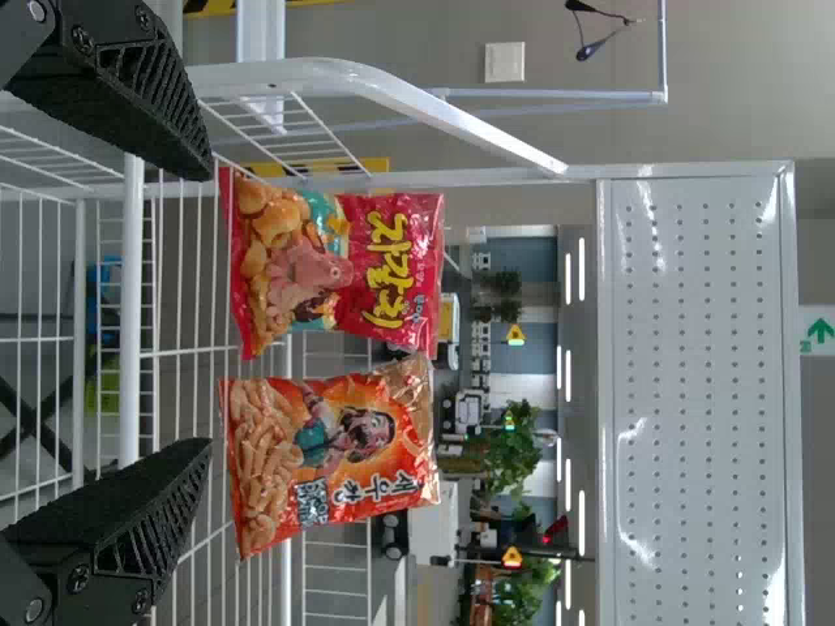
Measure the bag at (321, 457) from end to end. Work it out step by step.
True size: about 20.4 cm
Edges: (228, 469), (433, 443)
Size in pixels = sqrt((433 - 228)^2 + (469 - 443)^2) = 207 px
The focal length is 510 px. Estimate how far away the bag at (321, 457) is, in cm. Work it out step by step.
Depth = focal length * true size / size in pixels = 510 * 20.4 / 207 = 50.3 cm
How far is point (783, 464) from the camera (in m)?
0.50
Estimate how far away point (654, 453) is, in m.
0.52
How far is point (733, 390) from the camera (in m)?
0.51
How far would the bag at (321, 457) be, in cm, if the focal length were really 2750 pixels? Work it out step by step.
Depth = focal length * true size / size in pixels = 2750 * 20.4 / 207 = 271.0 cm
